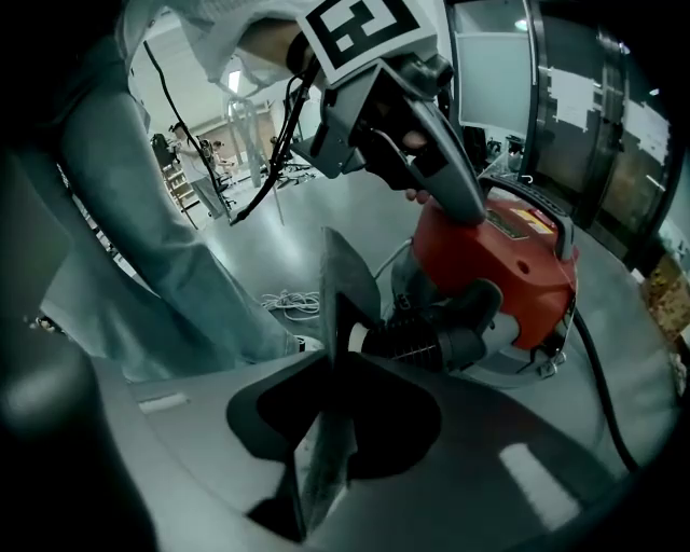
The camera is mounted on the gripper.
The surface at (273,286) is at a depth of 72.7 centimetres.
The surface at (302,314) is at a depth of 59.6 centimetres.
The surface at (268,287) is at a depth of 72.6 centimetres.
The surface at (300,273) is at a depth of 75.4 centimetres.
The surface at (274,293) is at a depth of 69.2 centimetres.
